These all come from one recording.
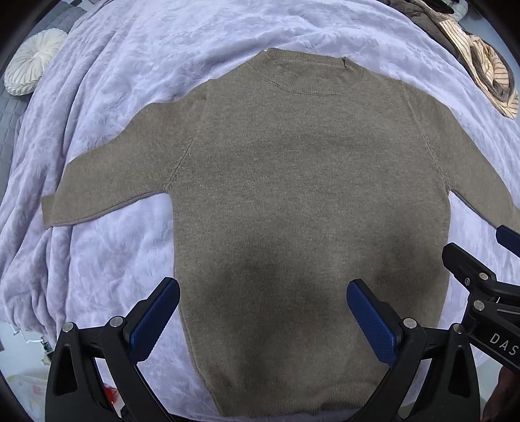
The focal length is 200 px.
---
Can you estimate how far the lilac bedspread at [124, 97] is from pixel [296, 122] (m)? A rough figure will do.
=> 0.34
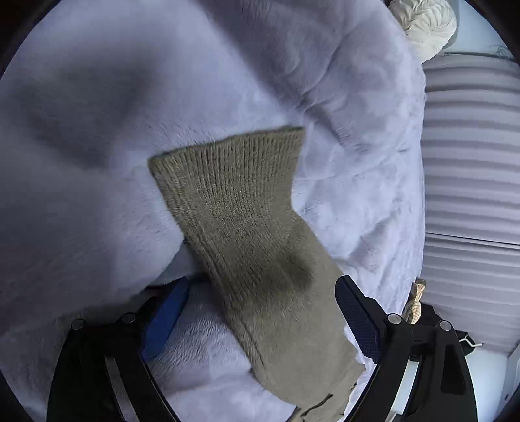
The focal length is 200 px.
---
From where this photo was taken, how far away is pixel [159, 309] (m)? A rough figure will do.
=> 0.07
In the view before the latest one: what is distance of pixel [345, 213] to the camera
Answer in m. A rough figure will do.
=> 0.23
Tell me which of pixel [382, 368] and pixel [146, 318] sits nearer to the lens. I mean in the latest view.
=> pixel [382, 368]
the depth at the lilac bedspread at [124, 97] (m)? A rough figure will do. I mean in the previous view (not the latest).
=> 0.27
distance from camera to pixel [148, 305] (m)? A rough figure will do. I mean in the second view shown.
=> 0.07
